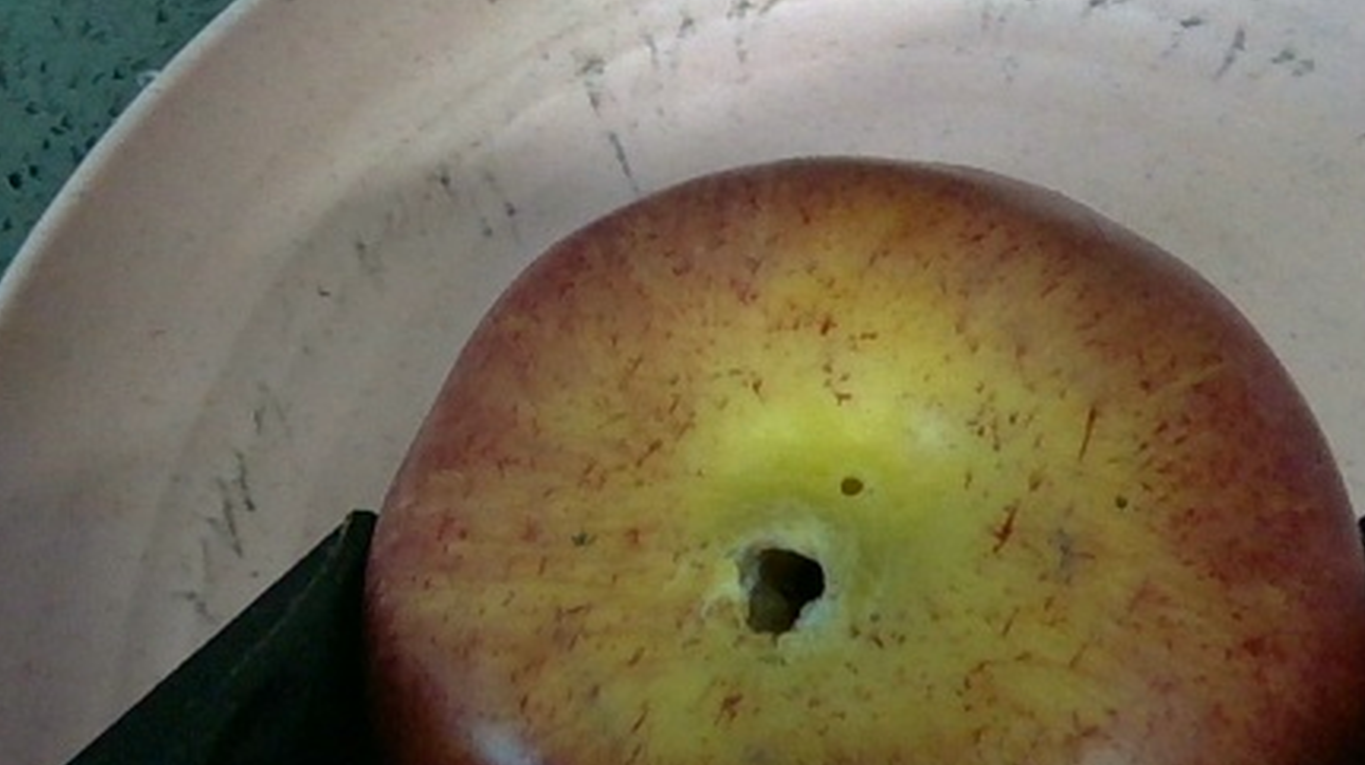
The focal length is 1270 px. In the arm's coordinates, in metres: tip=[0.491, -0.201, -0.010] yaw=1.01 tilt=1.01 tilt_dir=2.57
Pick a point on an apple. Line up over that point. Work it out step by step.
Apple: pixel (877, 645)
Going straight down, the gripper lands at: (848, 564)
Error right in the picture ~ -0.002 m
Error up in the picture ~ -0.012 m
Picture right, in the arm's axes = (cos(yaw), sin(yaw)) = (cos(1.01), sin(1.01)) = (0.532, 0.847)
Picture up, in the arm's axes = (-sin(yaw), cos(yaw)) = (-0.847, 0.532)
Move = error right * picture right + error up * picture up = -0.002 * (0.532, 0.847) + (-0.012) * (-0.847, 0.532) = (0.009, -0.008) m
Target = tip + move = (0.491, -0.201) + (0.009, -0.008) = (0.500, -0.209) m
Distance to move = sqrt(0.009**2 + (-0.008)**2) = 0.012 m
Already lined up (within 0.02 m)? 0.012 < 0.02, so yes
